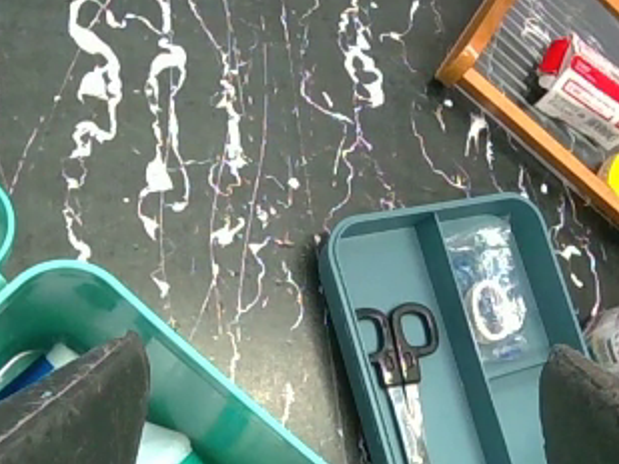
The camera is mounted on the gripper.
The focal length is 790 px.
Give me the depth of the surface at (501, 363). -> 0.481 m from the camera.
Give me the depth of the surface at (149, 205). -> 0.430 m from the camera.
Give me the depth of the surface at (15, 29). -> 0.433 m from the camera.
